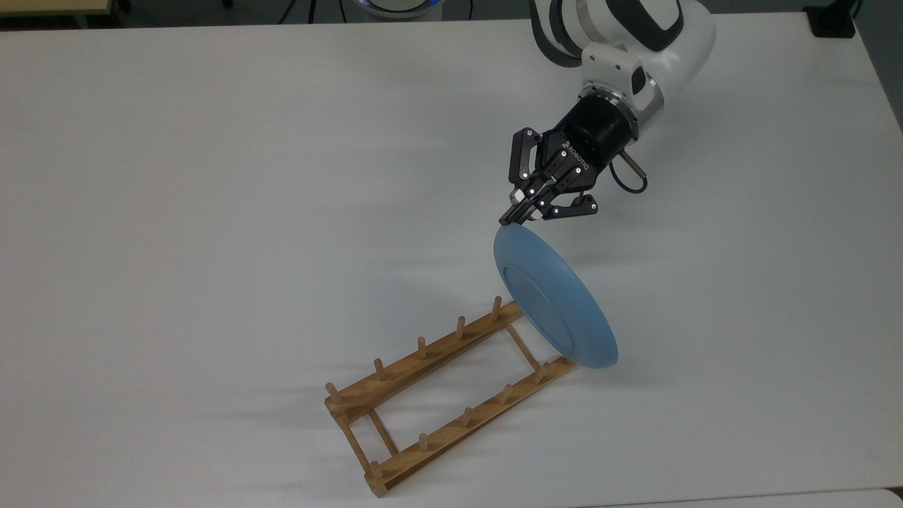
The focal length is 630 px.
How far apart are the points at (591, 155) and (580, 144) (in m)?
0.018
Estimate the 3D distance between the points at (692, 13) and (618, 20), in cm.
11.0
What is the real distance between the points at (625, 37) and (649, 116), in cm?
9.2
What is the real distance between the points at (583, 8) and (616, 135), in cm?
15.2
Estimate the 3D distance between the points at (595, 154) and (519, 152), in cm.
8.6
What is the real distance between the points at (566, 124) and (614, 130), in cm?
5.2
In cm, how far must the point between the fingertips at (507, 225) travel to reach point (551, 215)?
5.1
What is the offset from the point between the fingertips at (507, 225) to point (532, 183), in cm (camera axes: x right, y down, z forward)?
2.7, -4.6, -0.1
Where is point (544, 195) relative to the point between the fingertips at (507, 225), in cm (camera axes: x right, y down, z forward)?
4.1, -3.4, 0.3
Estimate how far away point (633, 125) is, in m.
0.719
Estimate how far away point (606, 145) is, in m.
0.694
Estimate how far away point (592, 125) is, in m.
0.690
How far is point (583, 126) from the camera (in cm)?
69.0
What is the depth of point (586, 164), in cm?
71.2
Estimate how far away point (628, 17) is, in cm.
69.0
